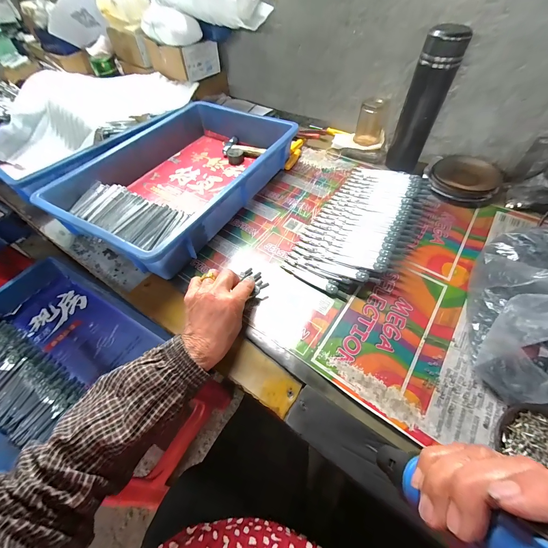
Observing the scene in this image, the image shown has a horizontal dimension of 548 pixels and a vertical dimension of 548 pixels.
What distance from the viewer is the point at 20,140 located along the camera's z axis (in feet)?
1.996

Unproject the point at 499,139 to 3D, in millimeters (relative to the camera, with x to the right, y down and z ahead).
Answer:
(437, -260, 496)

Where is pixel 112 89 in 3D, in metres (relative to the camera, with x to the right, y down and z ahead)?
(-0.425, -0.486, 0.674)

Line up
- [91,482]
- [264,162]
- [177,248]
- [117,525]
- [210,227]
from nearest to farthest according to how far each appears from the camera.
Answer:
1. [91,482]
2. [177,248]
3. [210,227]
4. [264,162]
5. [117,525]

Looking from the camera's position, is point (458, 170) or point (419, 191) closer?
point (419, 191)

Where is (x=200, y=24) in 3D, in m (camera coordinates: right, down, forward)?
(-0.162, -0.553, 0.567)

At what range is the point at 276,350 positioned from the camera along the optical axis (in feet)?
1.091

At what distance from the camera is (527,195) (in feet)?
1.573

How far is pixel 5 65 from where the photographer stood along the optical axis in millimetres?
819

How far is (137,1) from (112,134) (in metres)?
0.390

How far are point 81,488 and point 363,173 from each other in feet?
2.090

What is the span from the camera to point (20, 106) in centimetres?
58.3

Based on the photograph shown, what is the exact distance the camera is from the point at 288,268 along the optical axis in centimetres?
41.3

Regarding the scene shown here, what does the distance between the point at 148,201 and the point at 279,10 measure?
513 millimetres

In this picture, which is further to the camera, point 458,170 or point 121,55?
point 121,55

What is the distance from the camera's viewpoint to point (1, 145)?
586 mm

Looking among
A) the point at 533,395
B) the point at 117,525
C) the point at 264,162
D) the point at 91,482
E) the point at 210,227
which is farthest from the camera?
the point at 117,525

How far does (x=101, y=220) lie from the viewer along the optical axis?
0.444m

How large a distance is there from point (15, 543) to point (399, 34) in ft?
2.726

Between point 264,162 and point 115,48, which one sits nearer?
point 264,162

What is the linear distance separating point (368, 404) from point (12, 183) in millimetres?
671

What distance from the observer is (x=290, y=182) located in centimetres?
55.9

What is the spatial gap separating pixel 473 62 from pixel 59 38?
42.46 inches
